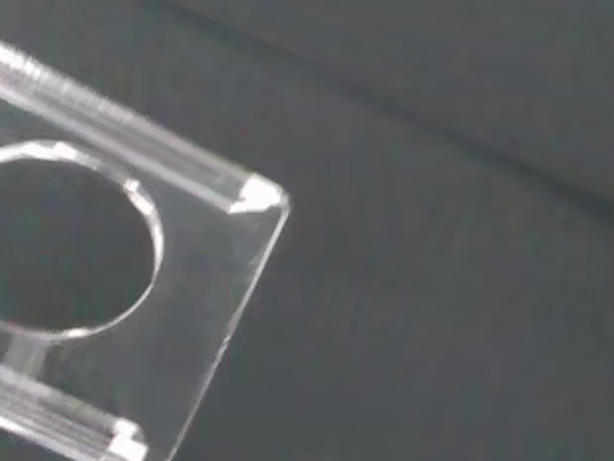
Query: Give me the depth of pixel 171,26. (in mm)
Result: 550mm
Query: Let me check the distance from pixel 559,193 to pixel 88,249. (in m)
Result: 0.229m
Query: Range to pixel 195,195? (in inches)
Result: 20.1in
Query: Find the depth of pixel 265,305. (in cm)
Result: 49.6cm
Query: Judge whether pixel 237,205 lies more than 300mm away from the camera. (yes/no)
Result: yes
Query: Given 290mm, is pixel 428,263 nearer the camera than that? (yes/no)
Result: no
